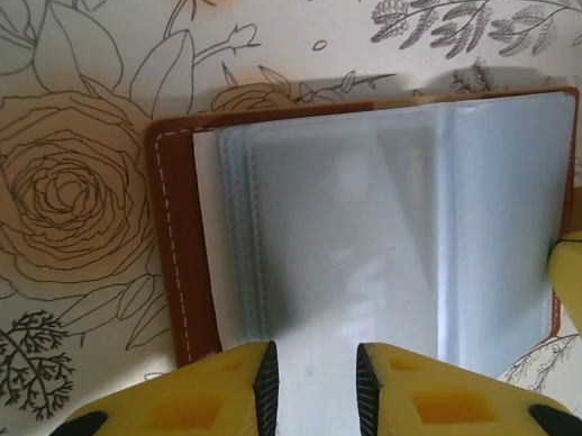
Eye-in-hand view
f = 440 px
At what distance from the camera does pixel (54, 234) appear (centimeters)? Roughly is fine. 9 cm or so.
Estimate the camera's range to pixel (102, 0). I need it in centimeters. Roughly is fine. About 8 cm.
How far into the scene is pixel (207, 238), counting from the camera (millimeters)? 97 mm.
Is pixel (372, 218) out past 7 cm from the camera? Yes.
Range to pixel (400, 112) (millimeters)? I'd estimate 109 mm.
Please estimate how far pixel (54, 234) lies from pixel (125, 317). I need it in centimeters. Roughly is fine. Close to 2 cm.
